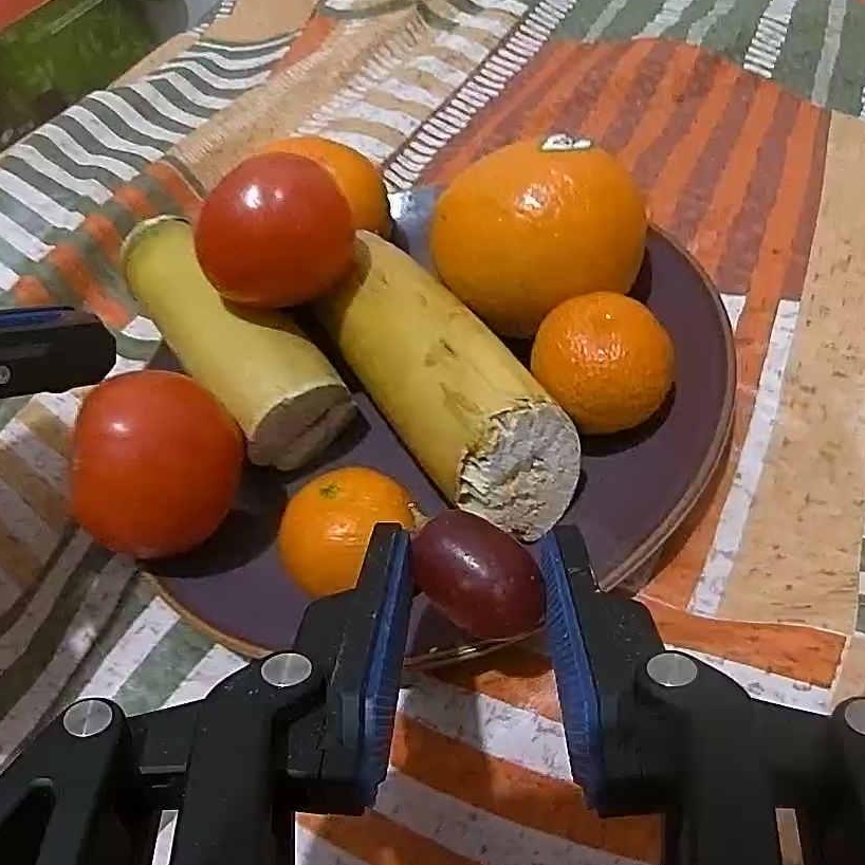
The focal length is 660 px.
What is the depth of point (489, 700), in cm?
13.2
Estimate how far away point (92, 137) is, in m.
0.356
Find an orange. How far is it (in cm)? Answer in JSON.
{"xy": [538, 224], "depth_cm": 17.1}
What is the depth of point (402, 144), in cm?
29.1
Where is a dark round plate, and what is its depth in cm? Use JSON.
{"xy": [644, 478], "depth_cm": 15.4}
